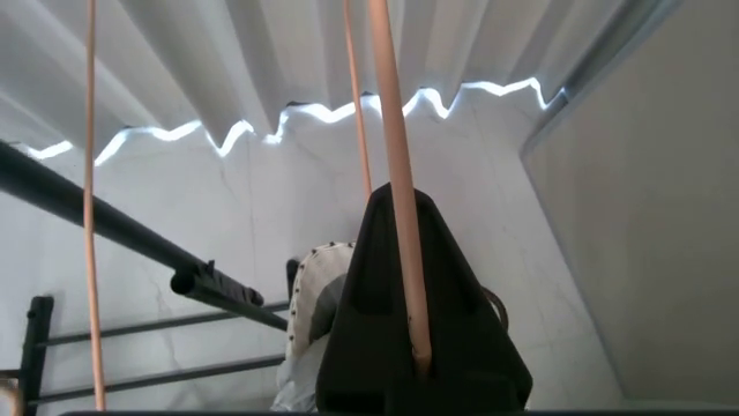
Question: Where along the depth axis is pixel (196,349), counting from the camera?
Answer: 1.038 m

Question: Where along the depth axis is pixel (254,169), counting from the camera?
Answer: 1.231 m

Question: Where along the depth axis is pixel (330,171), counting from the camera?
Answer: 1.235 m

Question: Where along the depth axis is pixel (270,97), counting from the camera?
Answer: 1.122 m

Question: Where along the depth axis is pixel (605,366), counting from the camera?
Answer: 1.043 m

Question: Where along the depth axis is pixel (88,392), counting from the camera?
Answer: 0.980 m

